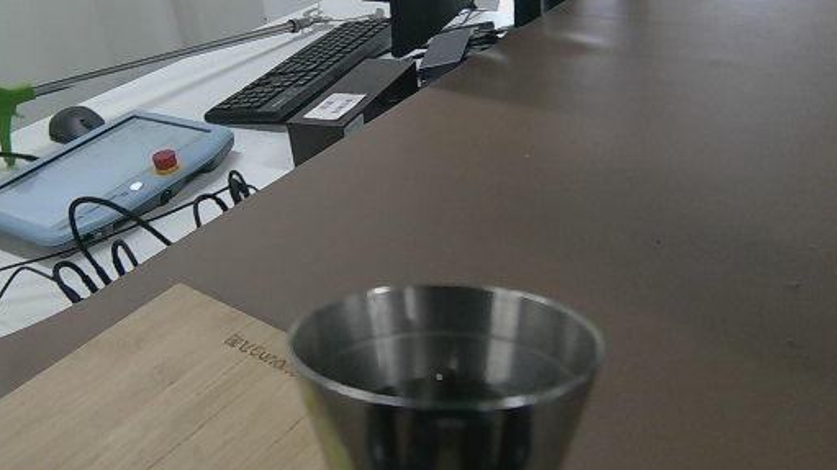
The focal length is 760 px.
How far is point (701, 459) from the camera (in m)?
0.384
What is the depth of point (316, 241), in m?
0.589
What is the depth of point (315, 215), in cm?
62.3
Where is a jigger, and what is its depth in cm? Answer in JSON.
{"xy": [446, 434], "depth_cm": 9.8}
